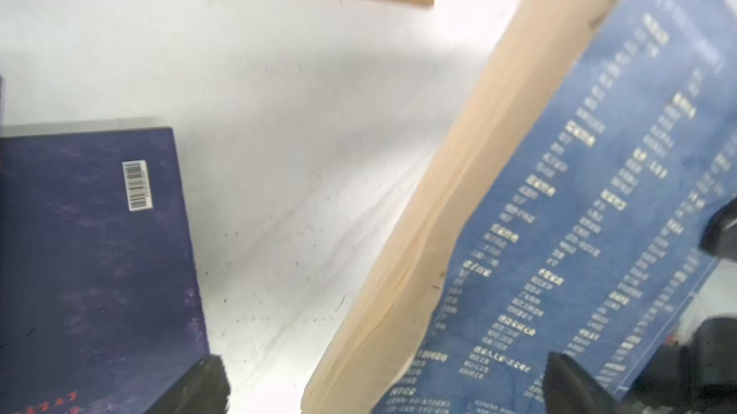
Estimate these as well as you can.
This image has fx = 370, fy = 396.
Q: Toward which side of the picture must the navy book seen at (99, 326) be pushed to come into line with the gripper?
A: Right.
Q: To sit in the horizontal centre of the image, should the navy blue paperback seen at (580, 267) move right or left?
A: Left.
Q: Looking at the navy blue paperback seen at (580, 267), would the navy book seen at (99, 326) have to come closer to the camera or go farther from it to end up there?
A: Closer.
